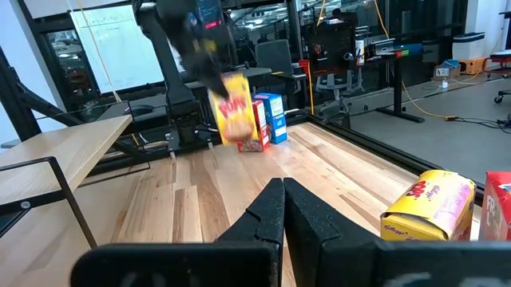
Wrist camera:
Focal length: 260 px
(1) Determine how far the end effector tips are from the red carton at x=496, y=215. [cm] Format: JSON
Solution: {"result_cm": 18.5}
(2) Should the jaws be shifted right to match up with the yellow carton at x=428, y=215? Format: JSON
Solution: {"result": true}
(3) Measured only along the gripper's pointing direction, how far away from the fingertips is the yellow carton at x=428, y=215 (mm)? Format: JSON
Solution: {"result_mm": 44}
